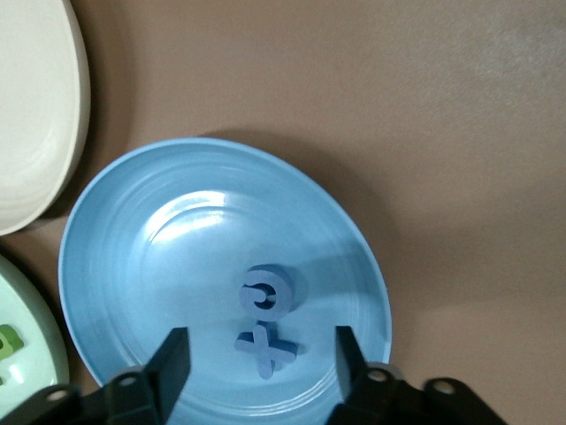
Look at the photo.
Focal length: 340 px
Exercise: find the lateral displacement from the fingertips to the blue plate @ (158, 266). (Unit: cm) 6.9 centimetres to the left
what's the forward distance to the round letter from the fingertips along the approach axis
(Unit: cm) 3.1 centimetres
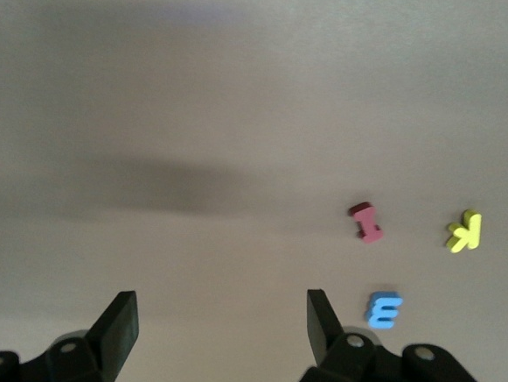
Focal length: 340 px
Exercise: find the lateral displacement from the fingertips to the dark red letter @ (367, 222). (Unit: cm) 10.4 centimetres to the right
what's the forward distance to the small blue letter @ (383, 310) from the fingertips along the approach axis
(Unit: cm) 12.4 centimetres
